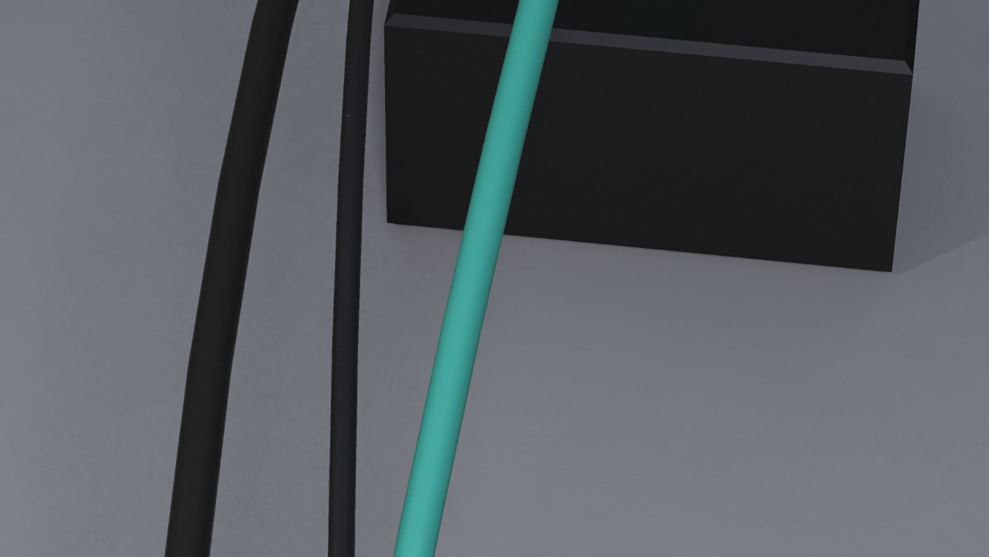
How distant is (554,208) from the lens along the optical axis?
2.942ft

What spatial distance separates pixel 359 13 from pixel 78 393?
269mm

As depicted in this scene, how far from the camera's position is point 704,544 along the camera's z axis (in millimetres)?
838

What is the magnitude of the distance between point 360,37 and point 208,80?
1.095 feet

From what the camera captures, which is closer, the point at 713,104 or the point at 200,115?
the point at 713,104

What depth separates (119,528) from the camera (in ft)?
2.757

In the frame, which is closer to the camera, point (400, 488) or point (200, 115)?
point (400, 488)

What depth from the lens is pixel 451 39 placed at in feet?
2.841

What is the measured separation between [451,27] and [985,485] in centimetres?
15.2

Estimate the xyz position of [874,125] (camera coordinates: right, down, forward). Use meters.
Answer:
(0.083, -0.033, 0.867)

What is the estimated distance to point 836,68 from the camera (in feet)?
2.811

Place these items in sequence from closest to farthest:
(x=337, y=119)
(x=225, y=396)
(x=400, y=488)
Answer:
(x=225, y=396), (x=400, y=488), (x=337, y=119)

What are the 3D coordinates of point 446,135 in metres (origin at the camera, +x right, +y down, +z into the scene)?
(-0.011, -0.032, 0.886)

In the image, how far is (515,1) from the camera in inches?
34.21

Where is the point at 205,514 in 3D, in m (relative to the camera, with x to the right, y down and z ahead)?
(-0.041, 0.033, 0.561)

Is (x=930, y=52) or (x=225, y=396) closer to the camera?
(x=225, y=396)

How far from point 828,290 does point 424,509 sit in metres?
0.345

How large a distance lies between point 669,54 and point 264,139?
266 millimetres

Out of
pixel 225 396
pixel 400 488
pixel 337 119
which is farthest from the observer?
pixel 337 119

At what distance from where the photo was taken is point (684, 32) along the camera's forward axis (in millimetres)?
862

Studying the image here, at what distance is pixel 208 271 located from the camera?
1.926 feet

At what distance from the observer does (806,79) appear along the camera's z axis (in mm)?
860

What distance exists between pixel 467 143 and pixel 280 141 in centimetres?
6.2
